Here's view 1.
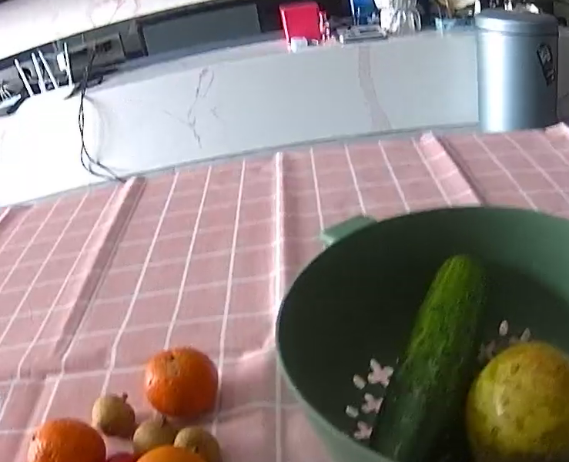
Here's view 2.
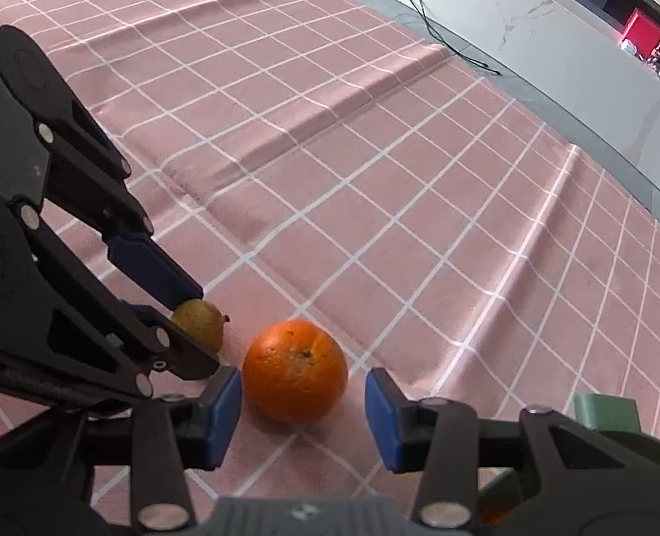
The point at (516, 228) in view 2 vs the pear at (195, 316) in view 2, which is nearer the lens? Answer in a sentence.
Between the point at (516, 228) in view 2 and the pear at (195, 316) in view 2, the one that comes first in depth is the pear at (195, 316) in view 2.

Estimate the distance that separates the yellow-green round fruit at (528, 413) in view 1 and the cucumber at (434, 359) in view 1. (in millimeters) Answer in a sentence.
The distance separating the yellow-green round fruit at (528, 413) in view 1 and the cucumber at (434, 359) in view 1 is roughly 52 mm.

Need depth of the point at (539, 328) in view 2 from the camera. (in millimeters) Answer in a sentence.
Relative to the camera, the point at (539, 328) in view 2 sits at a depth of 279 mm.

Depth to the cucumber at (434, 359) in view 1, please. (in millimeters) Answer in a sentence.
The distance between the lens and the cucumber at (434, 359) in view 1 is 256 mm.

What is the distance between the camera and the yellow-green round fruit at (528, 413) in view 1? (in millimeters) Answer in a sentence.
Along the camera's viewing axis, the yellow-green round fruit at (528, 413) in view 1 is 220 mm out.

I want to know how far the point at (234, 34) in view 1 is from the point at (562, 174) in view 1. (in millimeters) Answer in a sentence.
The distance of the point at (234, 34) in view 1 from the point at (562, 174) in view 1 is about 1638 mm.

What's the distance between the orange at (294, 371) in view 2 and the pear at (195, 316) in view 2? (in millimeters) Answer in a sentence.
In the real scene, the orange at (294, 371) in view 2 and the pear at (195, 316) in view 2 are separated by 49 mm, point to point.

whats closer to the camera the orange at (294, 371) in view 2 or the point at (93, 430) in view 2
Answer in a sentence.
Between the orange at (294, 371) in view 2 and the point at (93, 430) in view 2, the one closer to the camera is the point at (93, 430) in view 2.

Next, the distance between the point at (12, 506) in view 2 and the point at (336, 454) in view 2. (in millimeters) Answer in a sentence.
The straight-line distance between the point at (12, 506) in view 2 and the point at (336, 454) in view 2 is 165 mm.

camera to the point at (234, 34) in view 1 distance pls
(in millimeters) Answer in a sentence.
The camera is separated from the point at (234, 34) in view 1 by 1977 mm.

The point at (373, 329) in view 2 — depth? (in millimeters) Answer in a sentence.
Relative to the camera, the point at (373, 329) in view 2 sits at a depth of 243 mm.

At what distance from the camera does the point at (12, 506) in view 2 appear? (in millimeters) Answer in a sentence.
In camera coordinates, the point at (12, 506) in view 2 has a depth of 50 mm.

